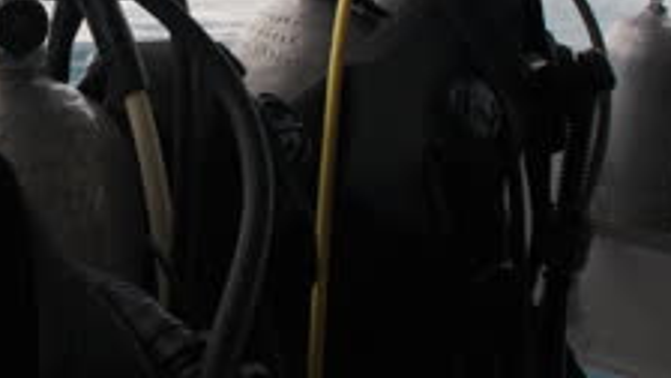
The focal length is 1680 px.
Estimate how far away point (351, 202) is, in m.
1.434
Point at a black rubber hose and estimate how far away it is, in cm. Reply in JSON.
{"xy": [579, 4], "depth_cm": 175.1}
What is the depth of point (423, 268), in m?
1.399
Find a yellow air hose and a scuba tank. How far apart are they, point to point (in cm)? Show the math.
Yellow air hose: at (151, 181), depth ≈ 120.9 cm
Scuba tank: at (31, 112), depth ≈ 119.5 cm
Difference across the image ≈ 9.9 cm
Depth difference = 120.9 − 119.5 = 1.4 cm
Straight-line distance = √(difference across the image² + depth difference²) = √(9.9² + 1.4²) = 10.0 cm
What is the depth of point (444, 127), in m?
1.395
